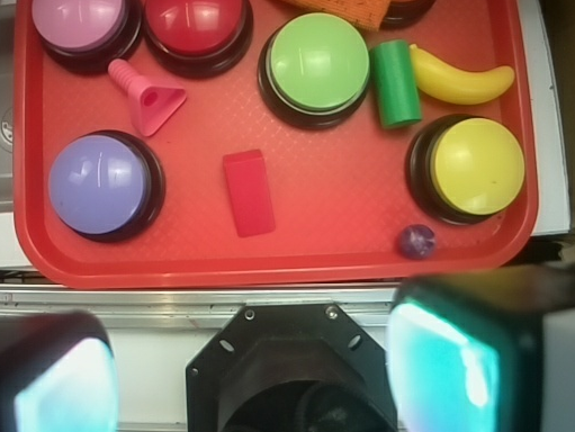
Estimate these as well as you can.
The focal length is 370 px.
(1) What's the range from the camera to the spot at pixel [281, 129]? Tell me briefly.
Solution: 10.9 in, roughly.
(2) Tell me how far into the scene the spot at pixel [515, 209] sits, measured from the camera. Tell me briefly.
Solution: It's 11.1 in away.
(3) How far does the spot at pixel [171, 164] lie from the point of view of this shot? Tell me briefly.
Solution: The spot at pixel [171, 164] sits about 10.6 in away.
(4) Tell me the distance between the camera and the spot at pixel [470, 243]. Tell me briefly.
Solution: I'd say 11.2 in.
